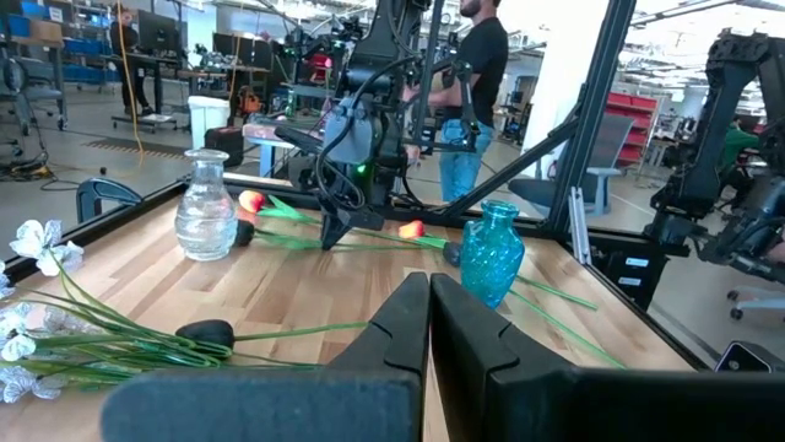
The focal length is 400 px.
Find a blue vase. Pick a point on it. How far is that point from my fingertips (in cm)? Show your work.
Where the fingertips would meet: pixel (432, 294), depth ≈ 11.0 cm
Blue vase: pixel (492, 251), depth ≈ 44.8 cm
Ahead = object depth - fingertip depth = 44.8 - 11.0 = 33.8 cm
Right of the fingertips ≈ 9.9 cm
Down from the fingertips ≈ 1.1 cm
Straight-line distance = √(ahead² + right² + down²) = √(33.8² + 9.9² + 1.1²) = 35.2 cm
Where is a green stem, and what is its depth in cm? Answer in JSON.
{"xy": [298, 332], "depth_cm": 39.5}
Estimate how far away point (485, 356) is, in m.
0.063
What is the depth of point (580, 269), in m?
0.669
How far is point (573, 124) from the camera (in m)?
0.721
